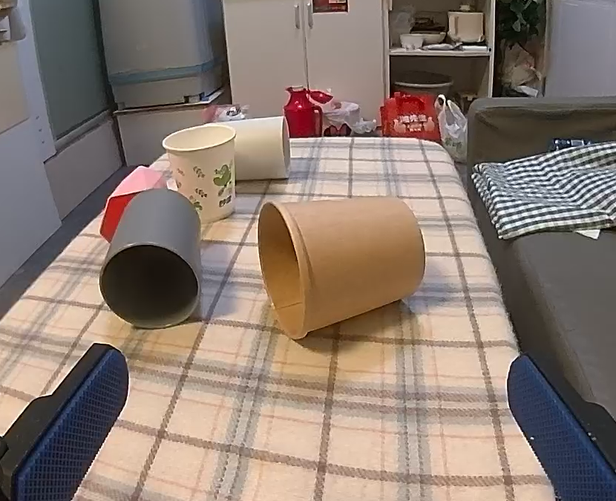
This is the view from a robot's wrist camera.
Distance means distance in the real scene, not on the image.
Q1. If I drew a straight line from the spot at (165,102) to the spot at (357,351), how long would it be?
A1. Around 1.912 m.

Q2. distance between the spot at (254,478) and the spot at (533,22)?
A2. ~2.175 m

Q3. How distant is the spot at (323,326) from the spot at (601,154)?
A3. Roughly 0.884 m.

Q4. the depth at the spot at (601,305)?
A4. It's 0.575 m away.

